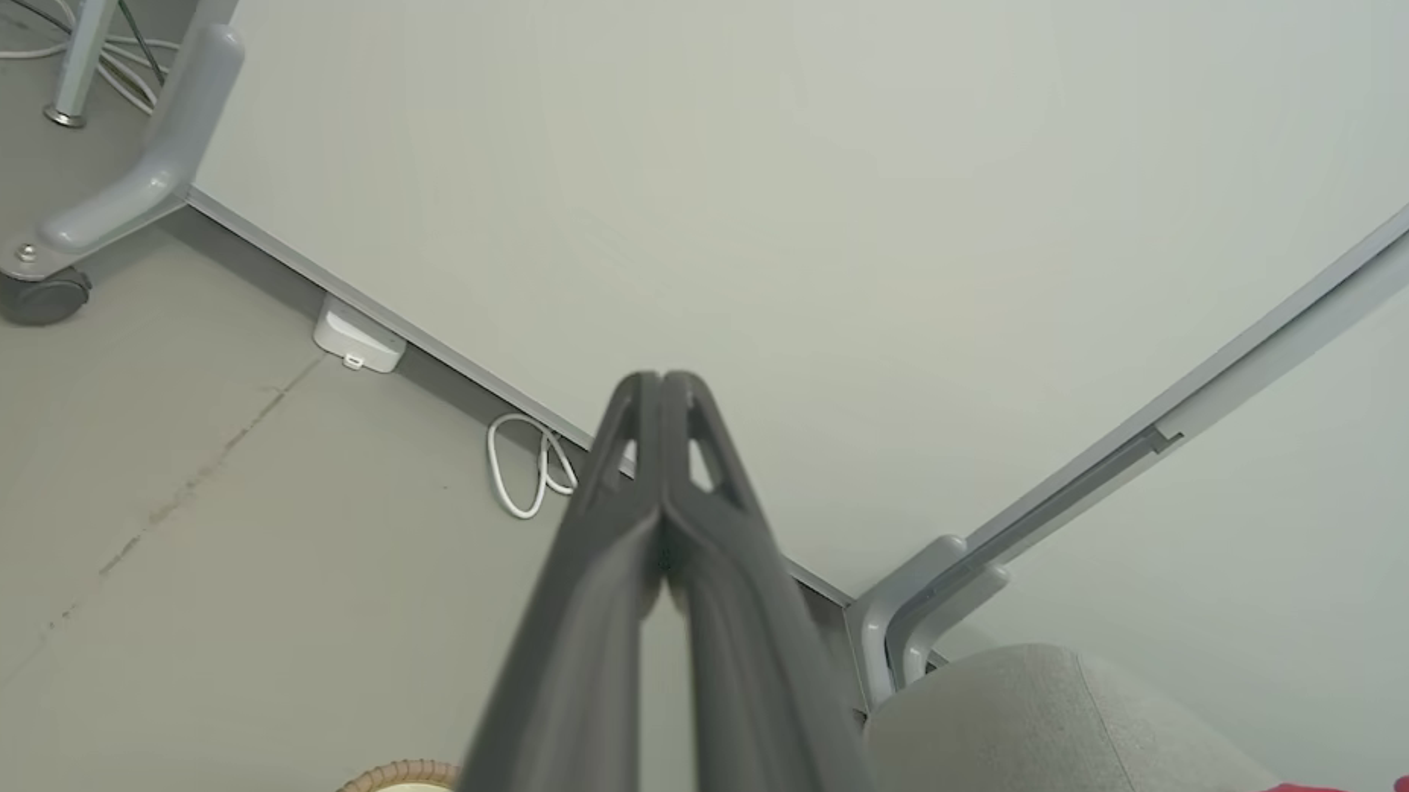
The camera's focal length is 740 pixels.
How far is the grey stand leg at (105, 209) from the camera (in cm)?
63.7
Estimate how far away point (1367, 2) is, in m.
0.61
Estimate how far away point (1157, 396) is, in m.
0.81
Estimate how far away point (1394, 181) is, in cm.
68.2
